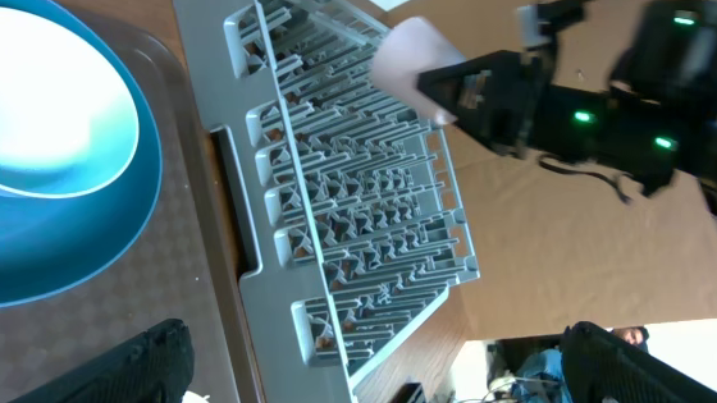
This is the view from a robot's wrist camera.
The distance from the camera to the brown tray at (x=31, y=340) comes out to 261 millimeters.
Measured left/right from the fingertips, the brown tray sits 218 millimeters to the left.
